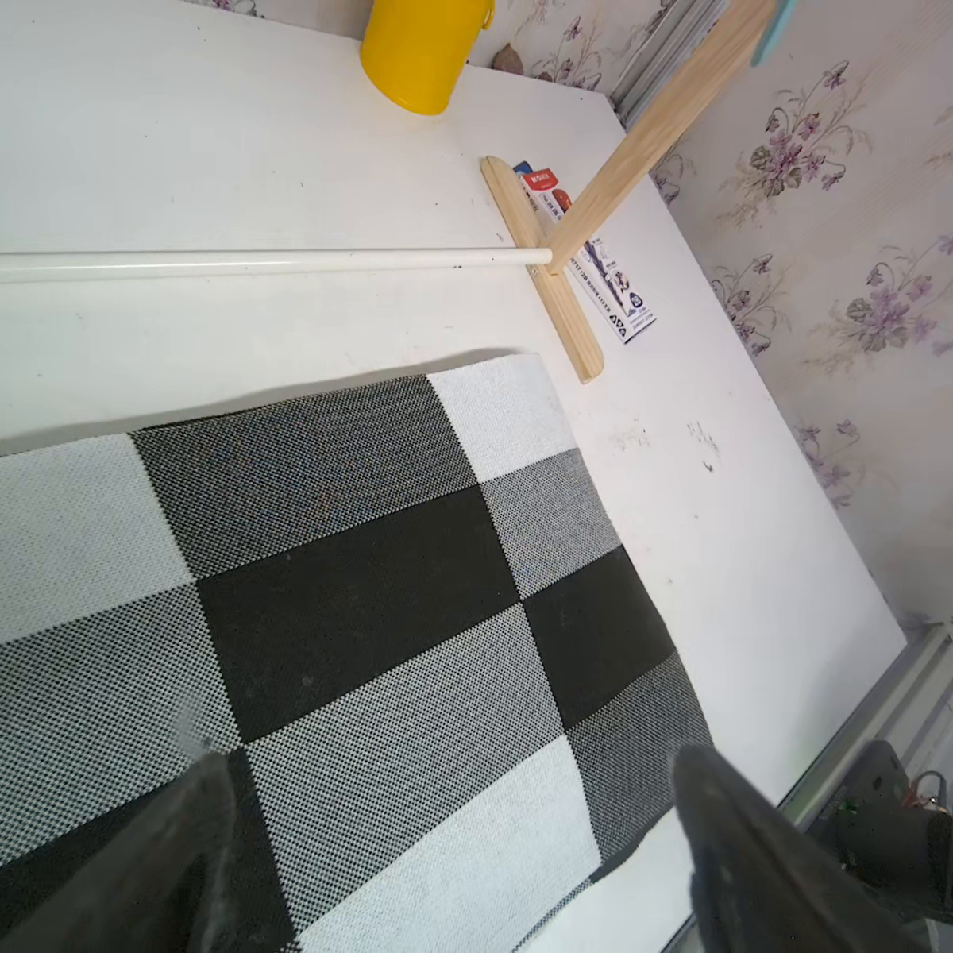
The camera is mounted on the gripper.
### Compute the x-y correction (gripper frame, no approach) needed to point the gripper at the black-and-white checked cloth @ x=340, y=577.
Left 2.5in, down 3.4in

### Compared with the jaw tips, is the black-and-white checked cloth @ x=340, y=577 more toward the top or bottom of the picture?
Top

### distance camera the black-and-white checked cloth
11.1in

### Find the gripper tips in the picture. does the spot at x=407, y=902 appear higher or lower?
Lower

